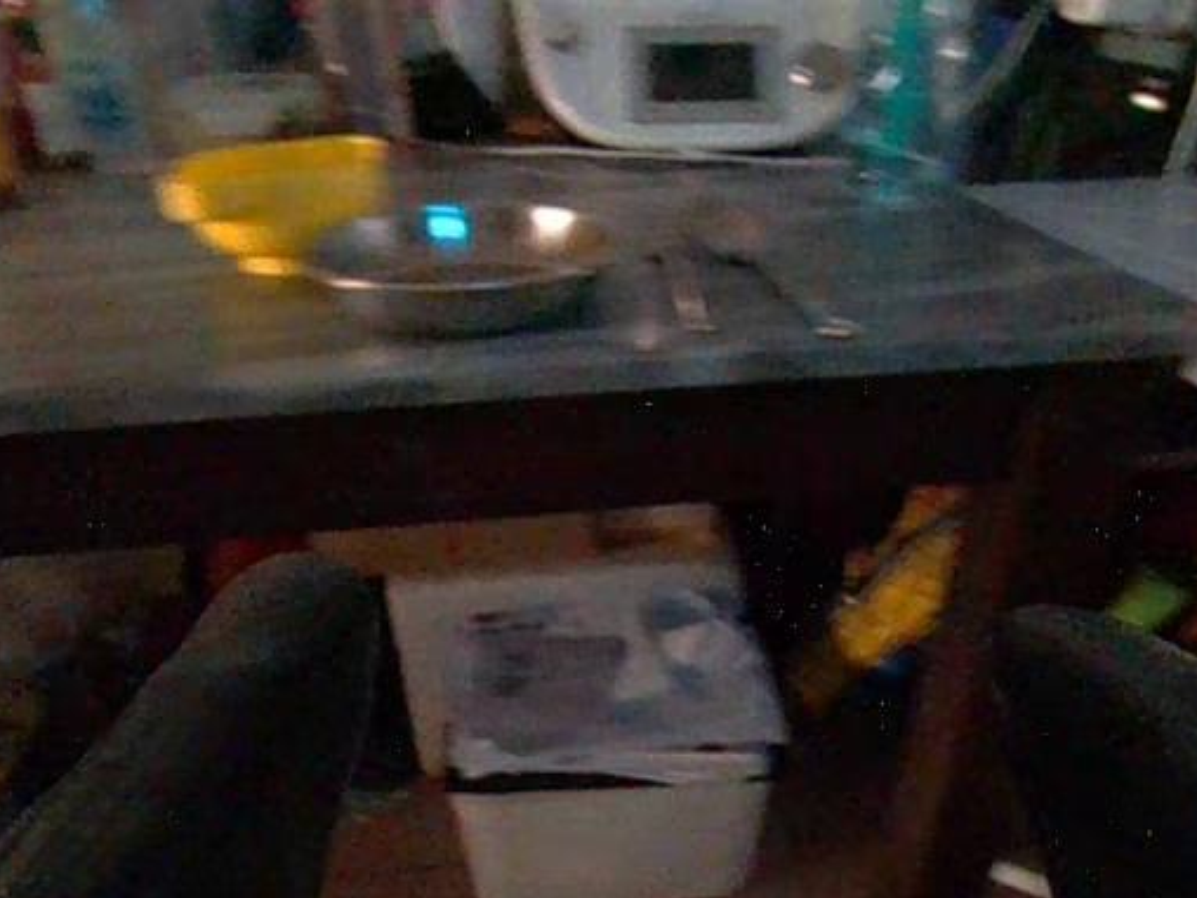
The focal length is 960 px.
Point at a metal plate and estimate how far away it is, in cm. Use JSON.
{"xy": [387, 258], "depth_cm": 49.6}
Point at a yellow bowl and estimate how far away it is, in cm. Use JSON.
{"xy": [246, 213], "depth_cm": 48.1}
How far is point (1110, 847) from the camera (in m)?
0.079
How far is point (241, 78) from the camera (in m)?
0.771
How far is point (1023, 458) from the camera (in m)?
0.482
